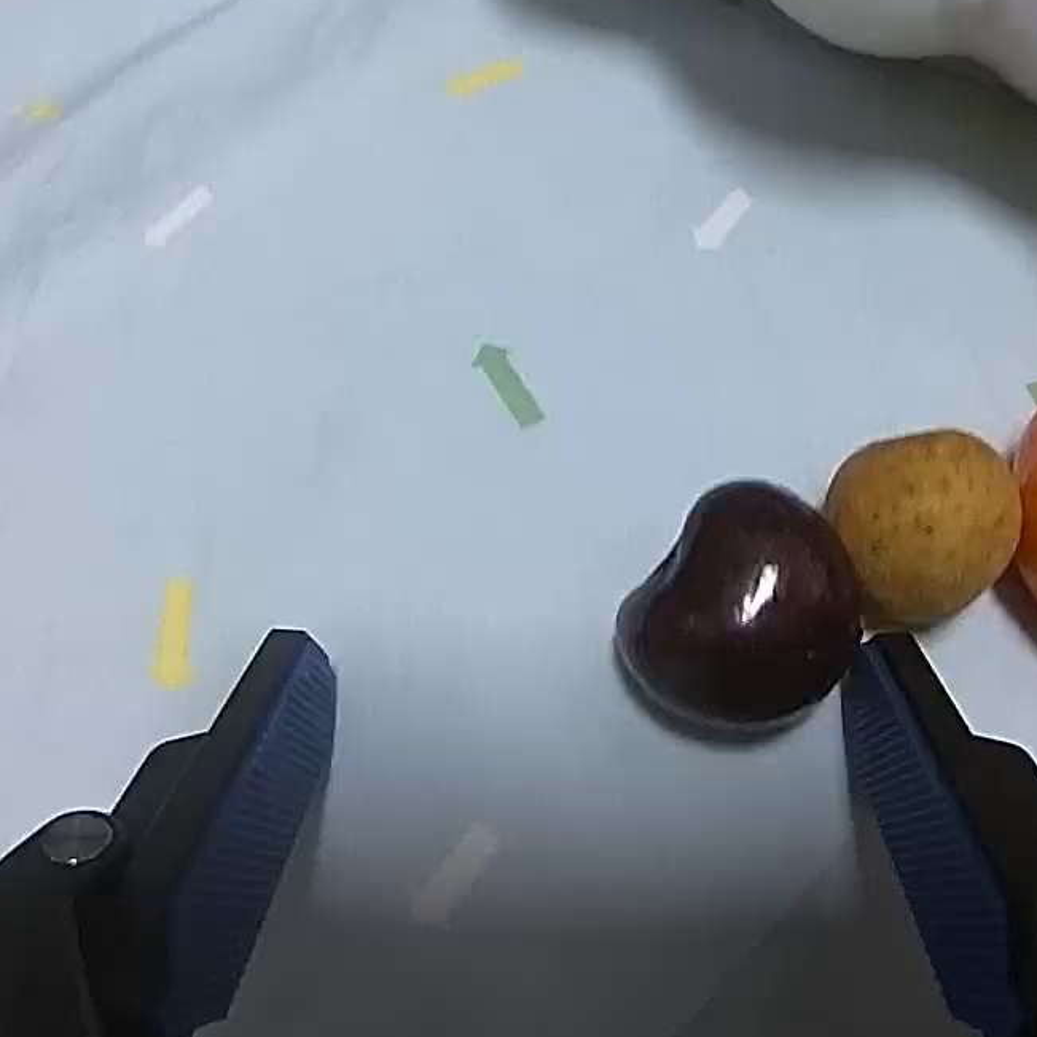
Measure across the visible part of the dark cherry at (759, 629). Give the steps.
Real size ≈ 2.6 cm
Edge pixels: (663, 559), (836, 686)
Apparent size = sqrt((836 - 663)^2 + (686 - 559)^2) = 215 px
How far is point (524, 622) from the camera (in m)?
0.126
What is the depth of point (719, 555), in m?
0.110
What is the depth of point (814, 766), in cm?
11.6
